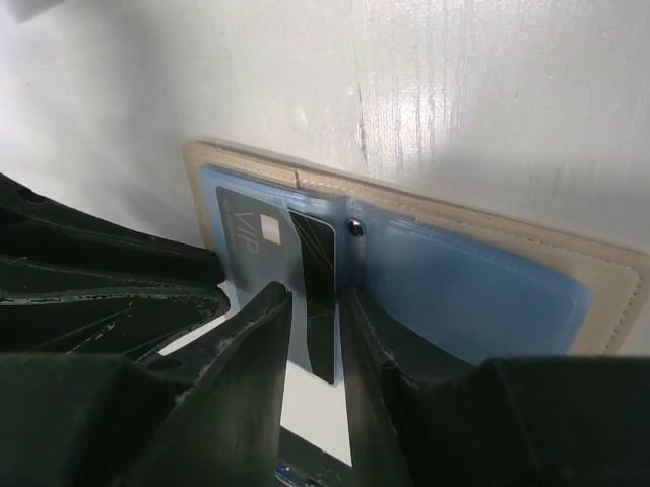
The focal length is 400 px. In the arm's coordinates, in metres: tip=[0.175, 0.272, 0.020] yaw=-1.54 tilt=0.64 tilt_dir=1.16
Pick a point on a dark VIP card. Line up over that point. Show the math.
Dark VIP card: at (267, 253)
Where the gripper would land: (318, 287)
Offset right in the image ≈ -0.025 m
Offset up in the image ≈ 0.006 m
Image right, in the arm's axes = (cos(yaw), sin(yaw)) = (cos(-1.54), sin(-1.54)) = (0.031, -1.000)
Image up, in the arm's axes = (-sin(yaw), cos(yaw)) = (1.000, 0.031)
Move = offset right * image right + offset up * image up = -0.025 * (0.031, -1.000) + 0.006 * (1.000, 0.031) = (0.005, 0.025) m
New position = tip + move = (0.175, 0.272) + (0.005, 0.025) = (0.180, 0.297) m
Length of the move = sqrt(0.005^2 + 0.025^2) = 0.025 m
Lined up to begin with (within 0.02 m)? 0.025 >= 0.02, so no
